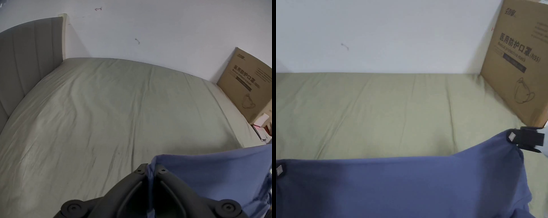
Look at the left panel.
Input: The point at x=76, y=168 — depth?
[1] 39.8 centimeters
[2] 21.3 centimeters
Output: [2] 21.3 centimeters
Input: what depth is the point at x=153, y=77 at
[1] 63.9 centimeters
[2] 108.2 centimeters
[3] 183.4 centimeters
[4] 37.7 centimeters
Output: [1] 63.9 centimeters
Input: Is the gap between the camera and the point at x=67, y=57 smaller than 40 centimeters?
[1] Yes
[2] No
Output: [2] No
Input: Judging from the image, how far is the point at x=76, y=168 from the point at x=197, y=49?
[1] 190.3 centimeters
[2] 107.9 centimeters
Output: [2] 107.9 centimeters
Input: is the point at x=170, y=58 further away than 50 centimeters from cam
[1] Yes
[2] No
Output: [1] Yes
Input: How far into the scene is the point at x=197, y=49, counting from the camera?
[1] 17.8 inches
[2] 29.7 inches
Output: [2] 29.7 inches
